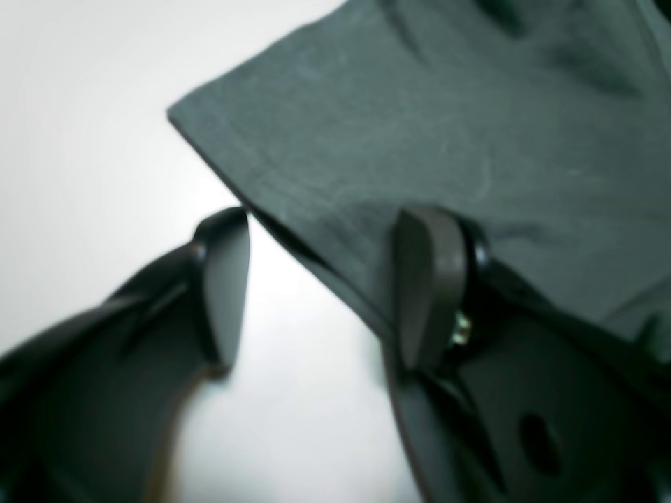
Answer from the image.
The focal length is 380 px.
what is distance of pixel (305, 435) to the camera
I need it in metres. 0.104 metres
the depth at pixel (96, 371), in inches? 2.4 inches
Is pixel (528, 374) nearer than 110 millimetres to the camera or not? Yes
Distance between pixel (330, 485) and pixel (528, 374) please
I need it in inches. 2.5 inches
